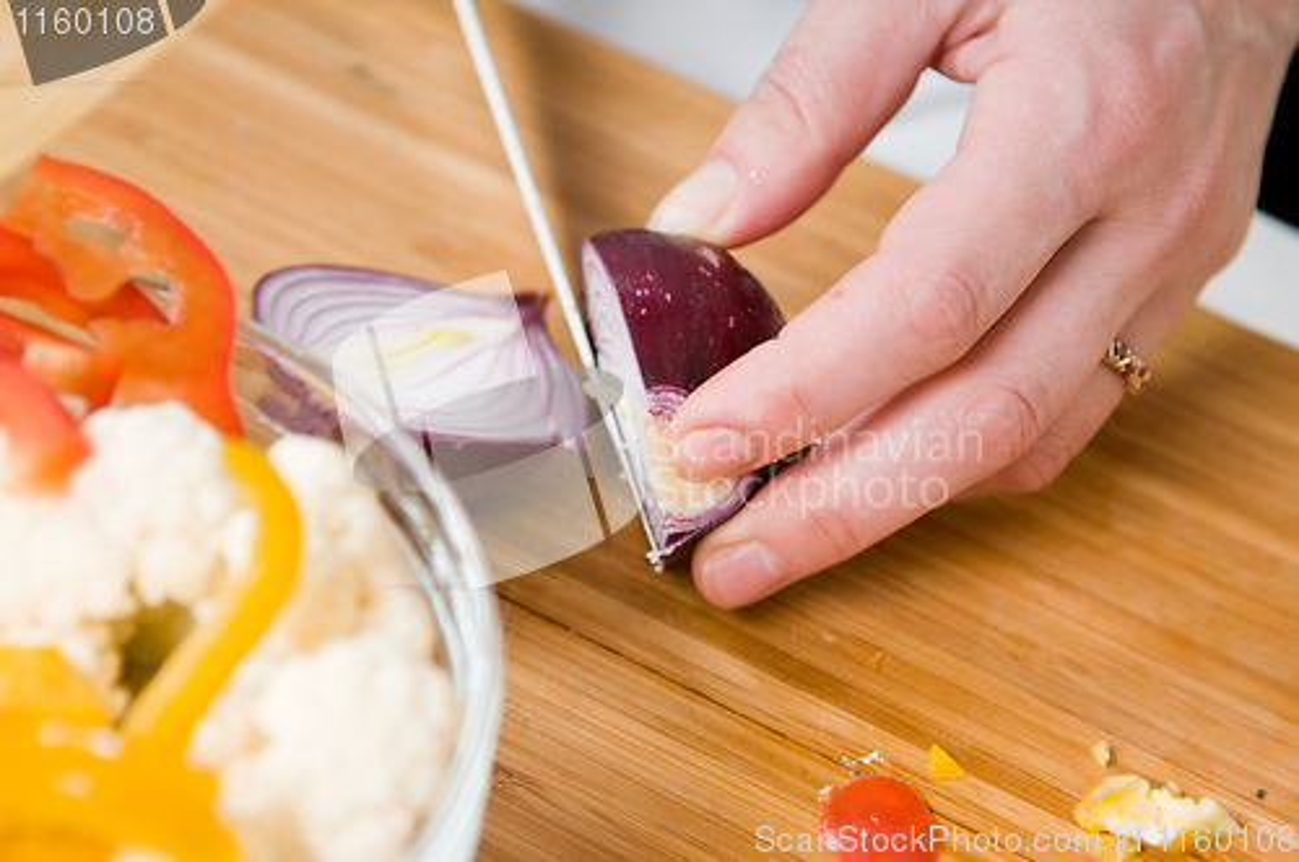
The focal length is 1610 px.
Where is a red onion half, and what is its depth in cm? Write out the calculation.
Pixel: (435, 359)
Endpoints: (261, 281), (588, 424)
Span in the image = √((588 − 261)² + (424 − 281)²) = 357 px
Physical span ≈ 6.2 cm
Depth = focal length × physical span ÷ span in the image = 1610 × 6.2 ÷ 357 = 28.0 cm
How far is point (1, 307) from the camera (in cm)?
21.5
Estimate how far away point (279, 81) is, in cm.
31.9
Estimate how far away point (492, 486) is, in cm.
26.5
